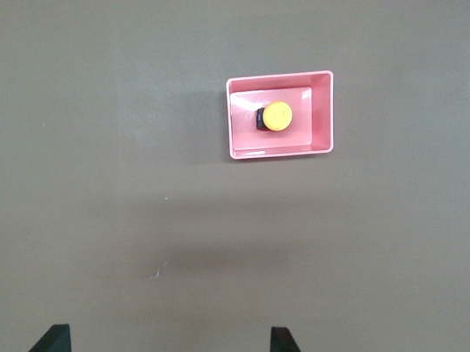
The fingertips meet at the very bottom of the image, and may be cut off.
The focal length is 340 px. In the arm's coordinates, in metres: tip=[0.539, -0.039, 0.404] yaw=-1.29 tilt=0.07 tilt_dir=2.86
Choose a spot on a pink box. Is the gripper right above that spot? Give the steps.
Pink box: at (321, 115)
Going straight down, the gripper lands at: (196, 204)
Offset right in the image: about 0.186 m
Offset up in the image: about 0.137 m
Image right, in the arm's axes = (cos(yaw), sin(yaw)) = (cos(-1.29), sin(-1.29)) = (0.277, -0.961)
Image up, in the arm's axes = (-sin(yaw), cos(yaw)) = (0.961, 0.277)
Move = offset right * image right + offset up * image up = 0.186 * (0.277, -0.961) + 0.137 * (0.961, 0.277) = (0.183, -0.141) m
Target = tip + move = (0.539, -0.039) + (0.183, -0.141) = (0.722, -0.180) m
Length of the move = sqrt(0.183^2 + (-0.141)^2) = 0.231 m
Lined up (within 0.02 m)? 0.231 >= 0.02, so no
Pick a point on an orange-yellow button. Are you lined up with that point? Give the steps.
Orange-yellow button: at (278, 115)
Going straight down, the gripper lands at: (196, 204)
Offset right in the image: about 0.114 m
Offset up in the image: about 0.134 m
Image right, in the arm's axes = (cos(yaw), sin(yaw)) = (cos(-1.29), sin(-1.29)) = (0.277, -0.961)
Image up, in the arm's axes = (-sin(yaw), cos(yaw)) = (0.961, 0.277)
Move = offset right * image right + offset up * image up = 0.114 * (0.277, -0.961) + 0.134 * (0.961, 0.277) = (0.160, -0.072) m
Target = tip + move = (0.539, -0.039) + (0.160, -0.072) = (0.699, -0.111) m
Length of the move = sqrt(0.160^2 + (-0.072)^2) = 0.175 m
Lined up (within 0.02 m)? 0.175 >= 0.02, so no
